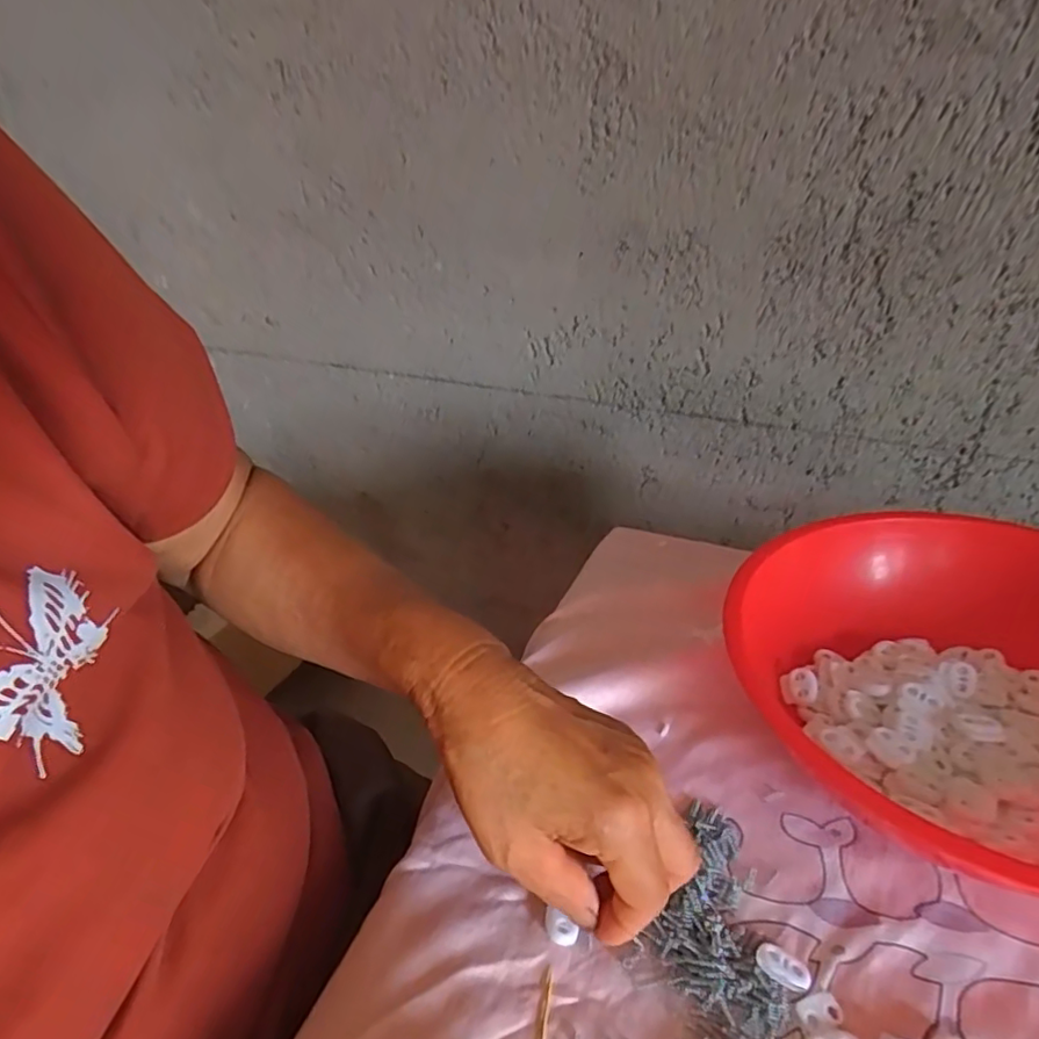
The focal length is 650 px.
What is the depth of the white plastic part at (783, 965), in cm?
27.9
